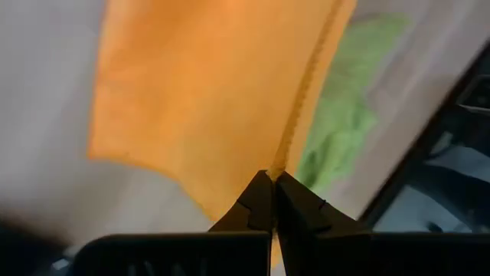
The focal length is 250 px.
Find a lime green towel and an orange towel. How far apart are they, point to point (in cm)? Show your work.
Lime green towel: at (344, 119), depth ~ 26.2 cm
Orange towel: at (203, 58), depth ~ 24.4 cm
Offset in the image plane ~ 15.8 cm
Depth offset = 26.2 - 24.4 = 1.8 cm
Total distance = sqrt(offset in the image plane**2 + depth offset**2) = sqrt(15.8**2 + 1.8**2) = 15.9 cm
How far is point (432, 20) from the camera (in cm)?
28.5
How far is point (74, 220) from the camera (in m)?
0.28
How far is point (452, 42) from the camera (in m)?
0.29
